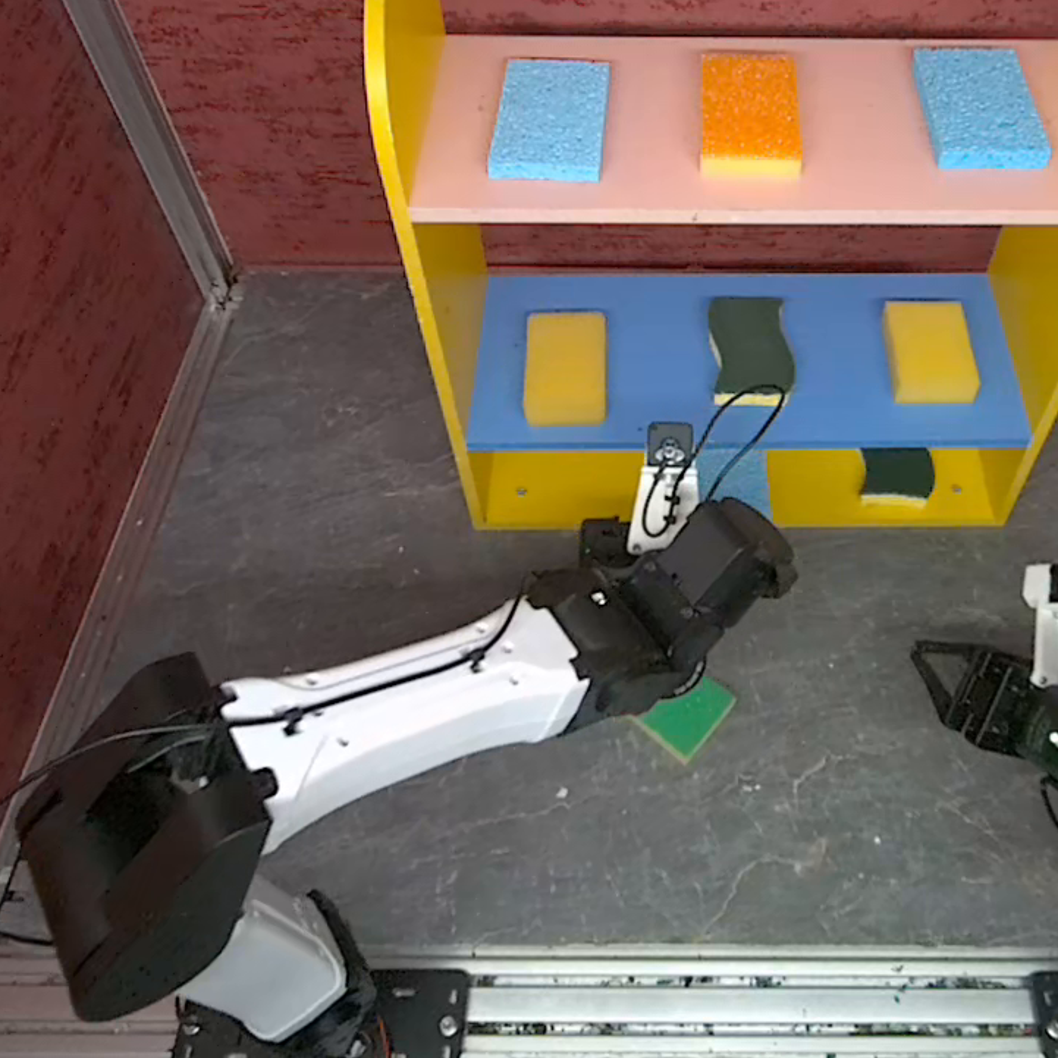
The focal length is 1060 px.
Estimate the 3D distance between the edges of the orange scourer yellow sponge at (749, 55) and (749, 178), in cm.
11.2
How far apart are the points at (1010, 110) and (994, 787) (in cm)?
53.9
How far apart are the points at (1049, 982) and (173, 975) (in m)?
0.607
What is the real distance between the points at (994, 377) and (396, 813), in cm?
62.5
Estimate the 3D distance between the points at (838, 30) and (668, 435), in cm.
49.7
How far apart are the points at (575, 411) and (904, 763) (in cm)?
40.4
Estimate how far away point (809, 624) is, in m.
0.962
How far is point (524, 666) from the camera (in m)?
0.548
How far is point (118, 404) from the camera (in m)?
1.085
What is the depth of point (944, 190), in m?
0.729
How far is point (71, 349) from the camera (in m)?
0.985
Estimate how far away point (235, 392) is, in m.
1.143
